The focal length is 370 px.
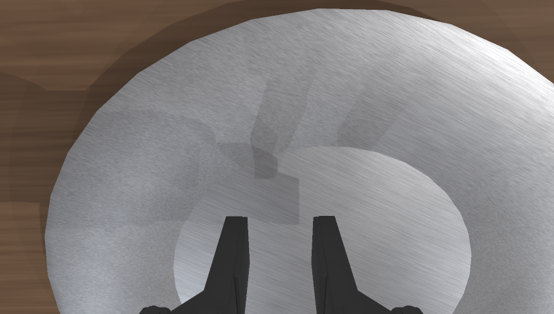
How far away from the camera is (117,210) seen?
158 millimetres

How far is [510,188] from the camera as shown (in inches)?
6.05

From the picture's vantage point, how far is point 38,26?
0.138 m

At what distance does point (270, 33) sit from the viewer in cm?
12.3

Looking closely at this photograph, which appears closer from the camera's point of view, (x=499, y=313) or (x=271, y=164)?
(x=271, y=164)

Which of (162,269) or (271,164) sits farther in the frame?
(162,269)

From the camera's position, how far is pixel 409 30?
0.123 m

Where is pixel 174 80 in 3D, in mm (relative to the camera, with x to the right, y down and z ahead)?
(-36, -27, 131)

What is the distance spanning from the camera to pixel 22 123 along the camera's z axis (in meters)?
0.154

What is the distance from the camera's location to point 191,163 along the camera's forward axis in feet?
0.498

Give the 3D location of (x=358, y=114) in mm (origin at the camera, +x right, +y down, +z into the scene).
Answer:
(31, -16, 142)

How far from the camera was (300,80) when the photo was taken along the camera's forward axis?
134 mm

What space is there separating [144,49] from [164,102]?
0.024 metres

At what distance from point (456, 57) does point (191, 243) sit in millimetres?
136

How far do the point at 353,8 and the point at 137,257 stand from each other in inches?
5.62

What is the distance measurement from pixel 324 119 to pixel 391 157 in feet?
0.115

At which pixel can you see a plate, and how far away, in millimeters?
(304, 144), 152 millimeters

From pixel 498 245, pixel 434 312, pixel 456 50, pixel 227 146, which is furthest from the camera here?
pixel 434 312
